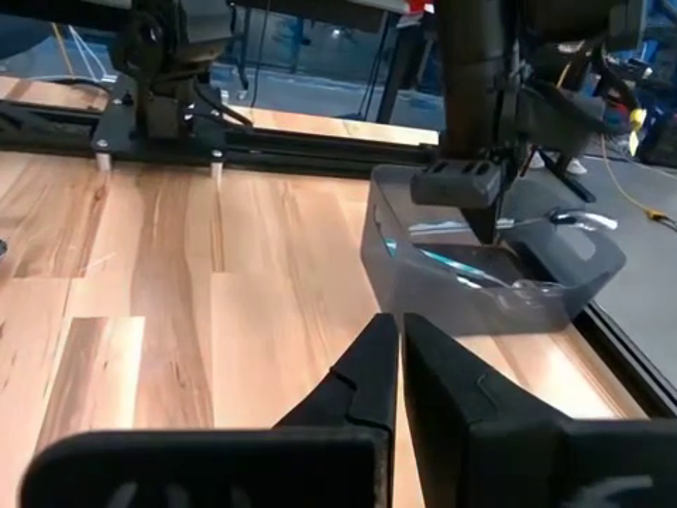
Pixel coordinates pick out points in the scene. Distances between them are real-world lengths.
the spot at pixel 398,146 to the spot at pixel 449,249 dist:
21.3 cm
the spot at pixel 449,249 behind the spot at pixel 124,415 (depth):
20.5 cm
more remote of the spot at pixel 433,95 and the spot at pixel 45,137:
the spot at pixel 433,95
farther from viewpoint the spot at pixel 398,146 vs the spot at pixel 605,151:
the spot at pixel 605,151
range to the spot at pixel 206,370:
29.6 cm
